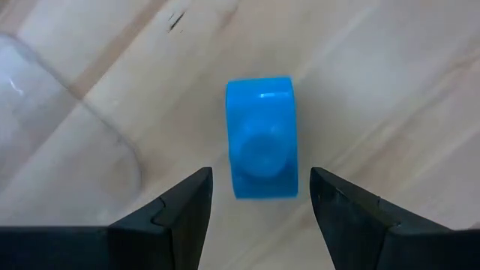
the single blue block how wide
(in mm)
28 mm.
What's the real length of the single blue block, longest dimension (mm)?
58 mm.
